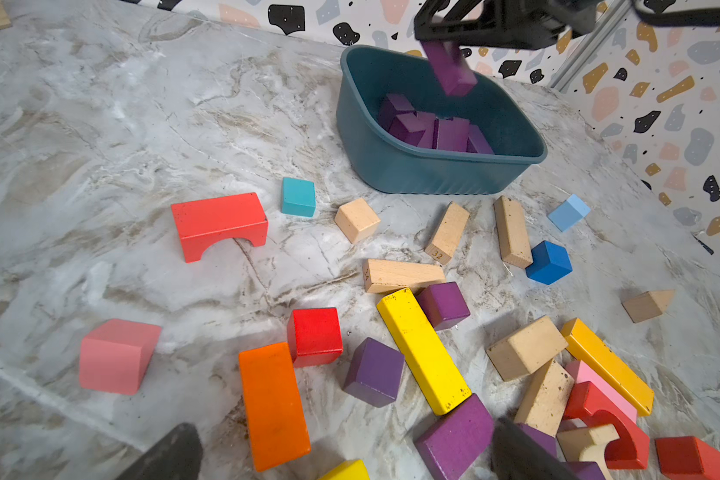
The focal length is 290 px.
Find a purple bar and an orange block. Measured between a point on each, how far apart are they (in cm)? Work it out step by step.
Purple bar: pixel (451, 445), depth ≈ 19.2 cm
Orange block: pixel (280, 441), depth ≈ 14.9 cm
Gap across the image ≈ 10.5 cm
Depth gap = 19.2 - 14.9 = 4.3 cm
Straight-line distance = √(gap across the image² + depth gap²) = √(10.5² + 4.3²) = 11.3 cm
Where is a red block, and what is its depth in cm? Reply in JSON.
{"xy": [210, 221], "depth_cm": 19.5}
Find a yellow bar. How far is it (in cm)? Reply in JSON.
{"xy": [444, 389], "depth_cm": 21.0}
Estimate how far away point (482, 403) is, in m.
0.213
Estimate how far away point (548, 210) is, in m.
0.403
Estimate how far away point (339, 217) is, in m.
0.259
